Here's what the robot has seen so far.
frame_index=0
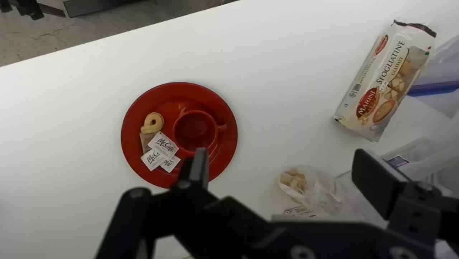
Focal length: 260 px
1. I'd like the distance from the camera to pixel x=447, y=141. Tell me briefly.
Roughly 738 mm.
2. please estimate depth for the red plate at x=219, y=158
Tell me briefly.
About 626 mm from the camera.
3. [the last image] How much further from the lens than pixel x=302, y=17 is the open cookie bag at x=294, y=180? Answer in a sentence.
I'd say 96 mm.
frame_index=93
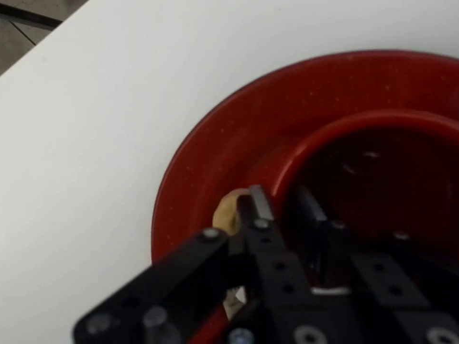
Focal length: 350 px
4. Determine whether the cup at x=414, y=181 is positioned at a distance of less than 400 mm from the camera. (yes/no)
Yes.
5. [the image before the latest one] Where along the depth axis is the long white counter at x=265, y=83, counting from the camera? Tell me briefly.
Roughly 607 mm from the viewpoint.
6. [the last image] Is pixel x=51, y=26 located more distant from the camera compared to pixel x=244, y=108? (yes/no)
Yes.
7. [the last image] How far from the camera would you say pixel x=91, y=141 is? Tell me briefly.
Depth: 270 mm.
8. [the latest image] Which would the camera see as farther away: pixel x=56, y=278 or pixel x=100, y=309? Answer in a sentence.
Pixel x=56, y=278 sits farther back.
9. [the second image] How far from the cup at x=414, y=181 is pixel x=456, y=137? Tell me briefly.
Somewhere around 60 mm.
